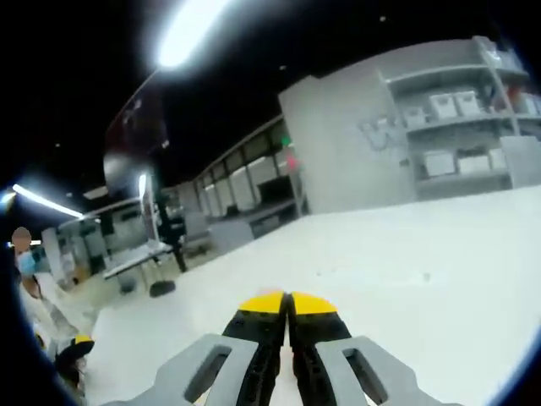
How far apart are the point at <275, 282> and the point at <429, 205> in real space, point to point in millimetres? Answer: About 668 mm.
In this picture, how far from the camera is the point at <242, 255> in millimetres? Answer: About 665 mm.
Along the optical axis, what's the offset from the point at <283, 233> to the point at <253, 178> in millimetres? Answer: About 3425 mm.
